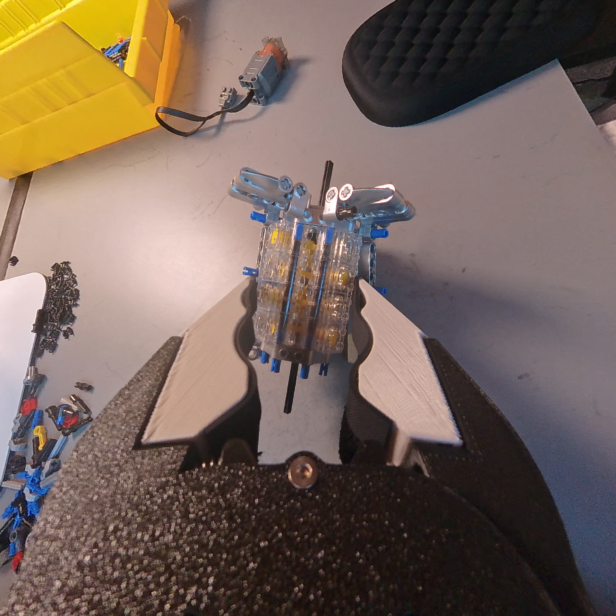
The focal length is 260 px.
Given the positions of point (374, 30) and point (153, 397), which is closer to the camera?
point (153, 397)

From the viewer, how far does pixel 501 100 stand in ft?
0.638

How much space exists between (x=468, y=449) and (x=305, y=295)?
0.301 ft

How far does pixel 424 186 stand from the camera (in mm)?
193

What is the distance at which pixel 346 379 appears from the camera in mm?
172

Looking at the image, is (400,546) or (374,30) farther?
(374,30)

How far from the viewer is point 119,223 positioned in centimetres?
27.5

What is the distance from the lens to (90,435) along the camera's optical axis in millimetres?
62

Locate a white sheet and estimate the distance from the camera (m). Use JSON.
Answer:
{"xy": [16, 333], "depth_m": 0.266}

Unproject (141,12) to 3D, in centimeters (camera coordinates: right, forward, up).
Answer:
(-17.6, 27.2, 31.1)

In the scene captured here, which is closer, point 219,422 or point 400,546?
point 400,546

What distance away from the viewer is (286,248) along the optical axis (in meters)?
0.134

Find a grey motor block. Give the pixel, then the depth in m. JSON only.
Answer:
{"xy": [265, 75], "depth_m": 0.249}

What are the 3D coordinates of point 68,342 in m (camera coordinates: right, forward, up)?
(-0.230, 0.248, -0.033)

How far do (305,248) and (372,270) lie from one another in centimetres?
4.2

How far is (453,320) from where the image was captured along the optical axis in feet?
0.538

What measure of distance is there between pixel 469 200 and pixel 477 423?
17.1cm

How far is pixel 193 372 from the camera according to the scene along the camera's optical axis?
7.9 centimetres

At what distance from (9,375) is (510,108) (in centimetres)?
49.3

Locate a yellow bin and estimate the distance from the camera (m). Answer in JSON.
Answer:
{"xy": [66, 87], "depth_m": 0.251}

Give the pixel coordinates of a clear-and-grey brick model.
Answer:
(301, 290)
